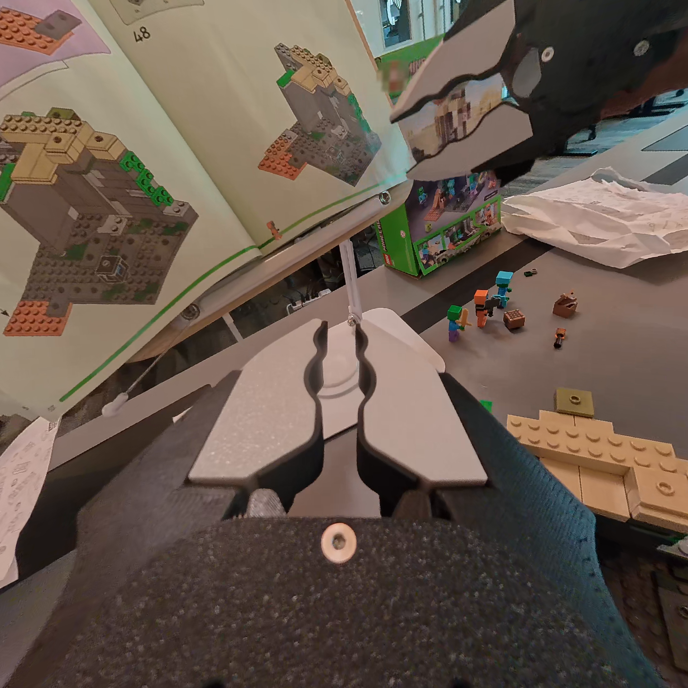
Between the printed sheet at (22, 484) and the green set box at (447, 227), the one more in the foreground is the printed sheet.
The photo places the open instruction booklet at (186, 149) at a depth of 8 inches.
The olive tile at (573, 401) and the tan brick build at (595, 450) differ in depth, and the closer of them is the tan brick build.
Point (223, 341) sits 73 inches from the camera.
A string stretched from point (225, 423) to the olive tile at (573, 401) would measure 7 inches.
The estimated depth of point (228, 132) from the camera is 8 inches.
